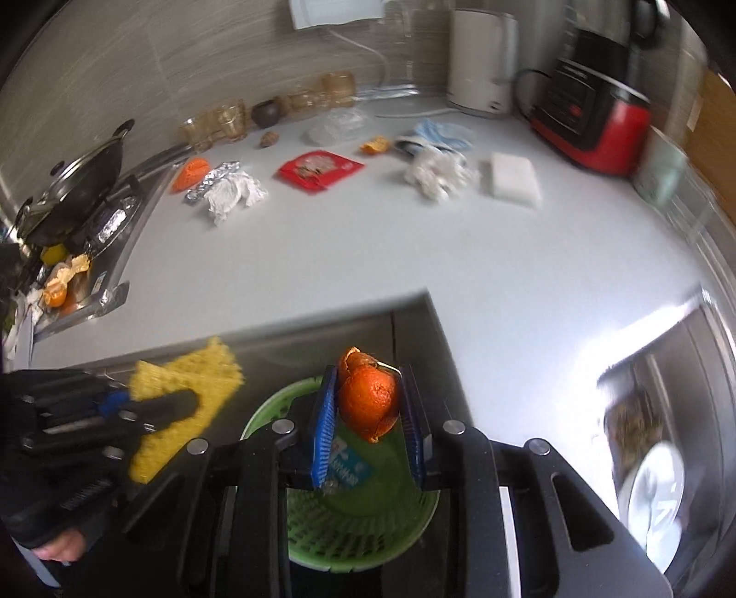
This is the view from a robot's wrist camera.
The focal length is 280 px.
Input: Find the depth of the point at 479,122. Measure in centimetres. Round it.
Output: Estimated at 46 centimetres.
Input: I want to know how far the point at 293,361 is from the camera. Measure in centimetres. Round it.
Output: Around 34 centimetres.
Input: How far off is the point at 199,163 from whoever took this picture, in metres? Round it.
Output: Somewhere near 0.42 metres.
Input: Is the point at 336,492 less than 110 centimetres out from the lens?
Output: Yes.
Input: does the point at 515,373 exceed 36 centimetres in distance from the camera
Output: No.
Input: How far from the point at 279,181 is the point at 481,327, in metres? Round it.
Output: Close to 0.34 metres.
